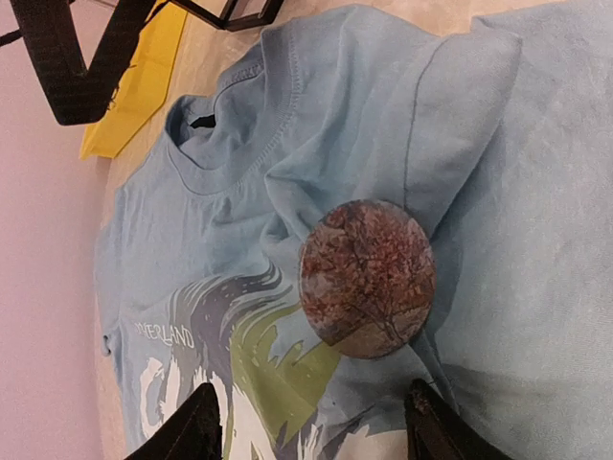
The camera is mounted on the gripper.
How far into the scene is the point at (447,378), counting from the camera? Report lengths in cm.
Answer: 10.0 cm
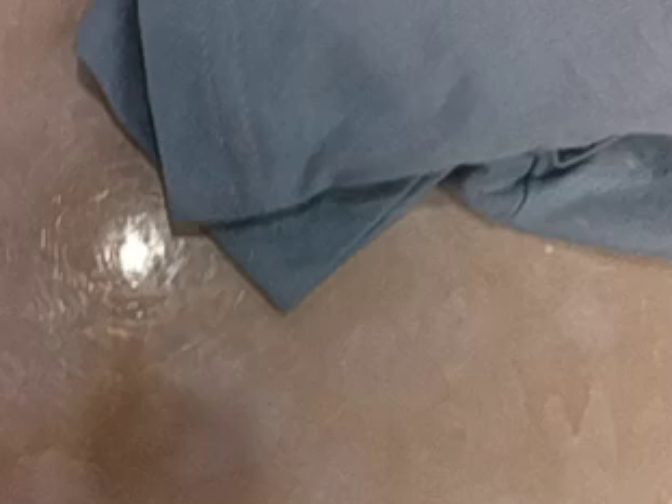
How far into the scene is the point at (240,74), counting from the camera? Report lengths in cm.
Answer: 15.6 cm
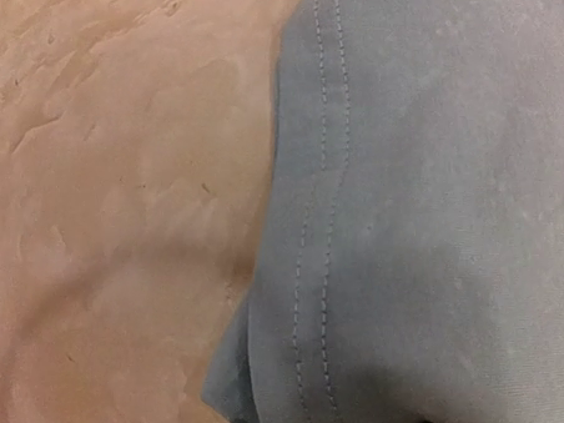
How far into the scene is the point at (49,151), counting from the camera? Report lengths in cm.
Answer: 14.6 cm
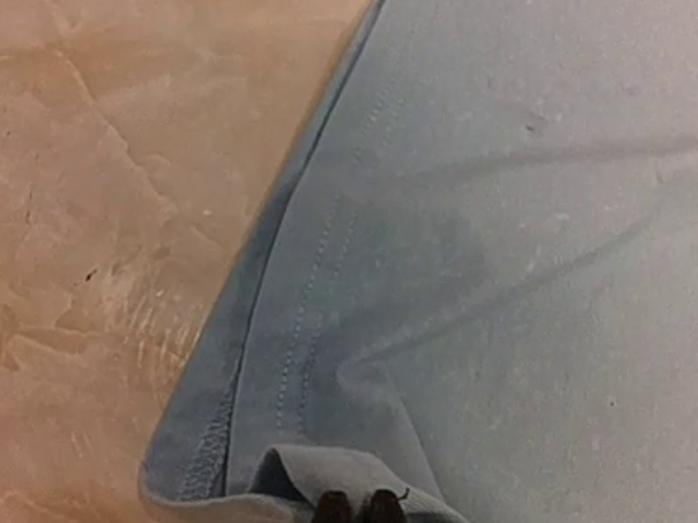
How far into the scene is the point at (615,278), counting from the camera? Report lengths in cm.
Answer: 21.8 cm
